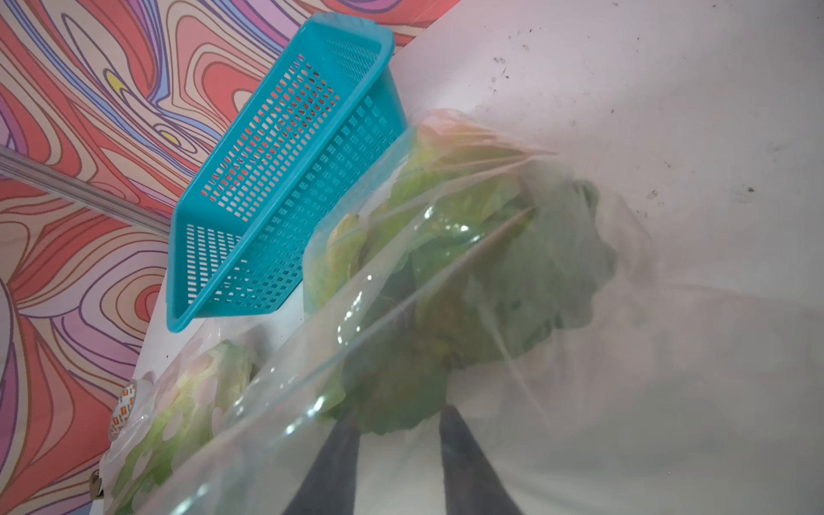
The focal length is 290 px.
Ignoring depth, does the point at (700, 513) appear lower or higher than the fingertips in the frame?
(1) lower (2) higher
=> (1) lower
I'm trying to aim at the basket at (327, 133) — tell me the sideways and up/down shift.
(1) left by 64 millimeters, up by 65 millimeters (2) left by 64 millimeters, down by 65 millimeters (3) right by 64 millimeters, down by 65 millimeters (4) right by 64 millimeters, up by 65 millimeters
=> (1) left by 64 millimeters, up by 65 millimeters
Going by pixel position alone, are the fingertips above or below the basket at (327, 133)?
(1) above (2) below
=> (2) below
